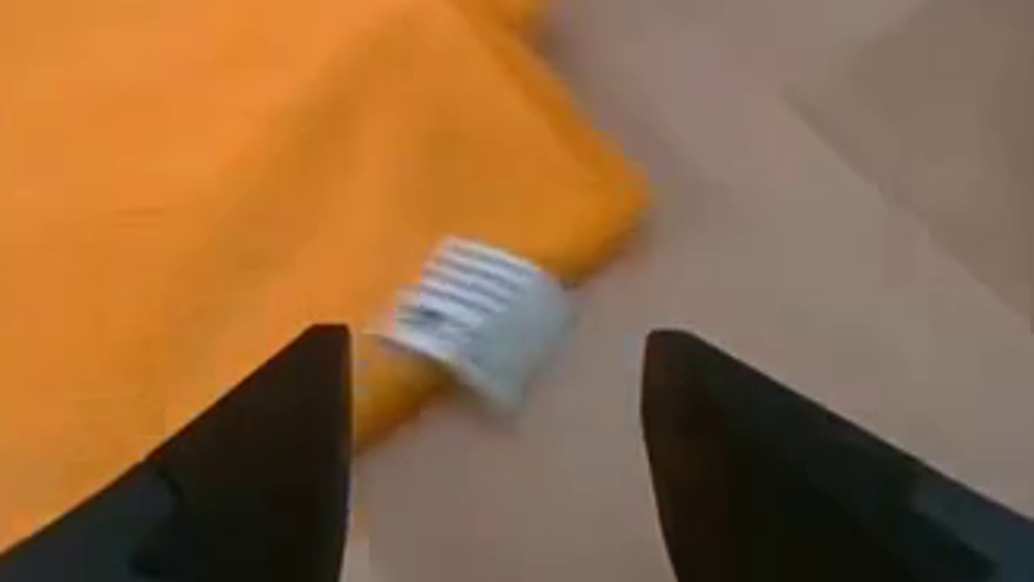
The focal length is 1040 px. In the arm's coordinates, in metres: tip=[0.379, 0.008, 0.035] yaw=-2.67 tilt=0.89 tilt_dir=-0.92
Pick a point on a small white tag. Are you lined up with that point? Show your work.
Small white tag: at (478, 316)
Going straight down, the gripper lands at: (569, 485)
Gap right in the picture: about -0.012 m
Gap up in the picture: about 0.026 m
Picture right, in the arm's axes = (cos(yaw), sin(yaw)) = (cos(-2.67), sin(-2.67)) = (-0.891, -0.454)
Picture up, in the arm's axes = (-sin(yaw), cos(yaw)) = (0.454, -0.891)
Move = gap right * picture right + gap up * picture up = -0.012 * (-0.891, -0.454) + 0.026 * (0.454, -0.891) = (0.022, -0.018) m
Goal = tip + move = (0.379, 0.008) + (0.022, -0.018) = (0.401, -0.010) m
Distance to move = sqrt(0.022^2 + (-0.018)^2) = 0.028 m
Lined up (within 0.02 m)? 0.028 >= 0.02, so no
